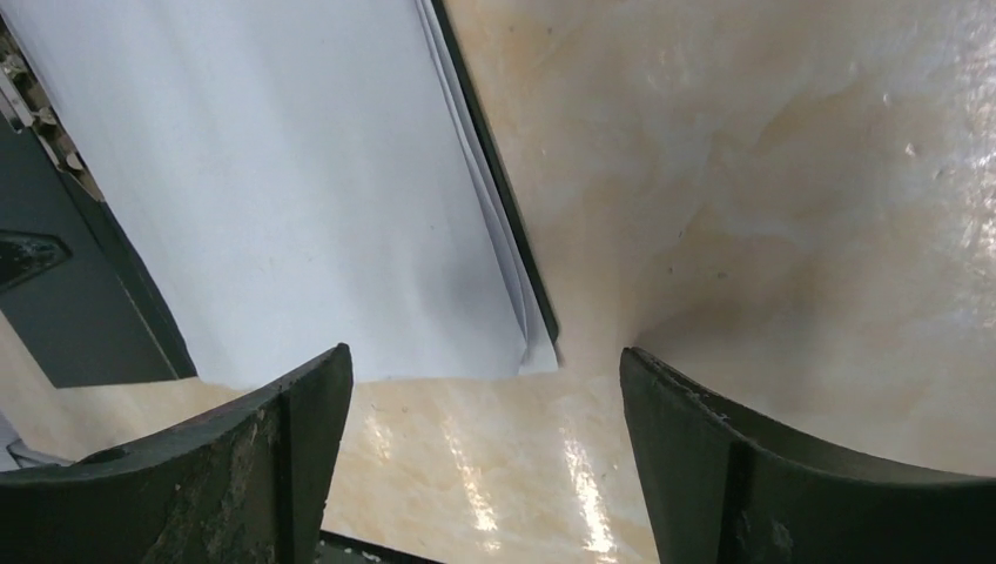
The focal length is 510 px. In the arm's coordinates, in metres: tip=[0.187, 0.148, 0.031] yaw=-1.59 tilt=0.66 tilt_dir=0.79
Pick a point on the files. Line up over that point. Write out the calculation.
Files: pixel (269, 178)
Spot straight below the gripper: (511, 330)
Error right in the image ≈ -0.099 m
Error up in the image ≈ 0.038 m
Image right, in the arm's axes = (cos(yaw), sin(yaw)) = (cos(-1.59), sin(-1.59)) = (-0.019, -1.000)
Image up, in the arm's axes = (-sin(yaw), cos(yaw)) = (1.000, -0.019)
Move = error right * image right + error up * image up = -0.099 * (-0.019, -1.000) + 0.038 * (1.000, -0.019) = (0.040, 0.098) m
New position = tip + move = (0.187, 0.148) + (0.040, 0.098) = (0.227, 0.246) m
Distance to move = sqrt(0.040^2 + 0.098^2) = 0.106 m
Already lined up (within 0.02 m)? 0.106 >= 0.02, so no
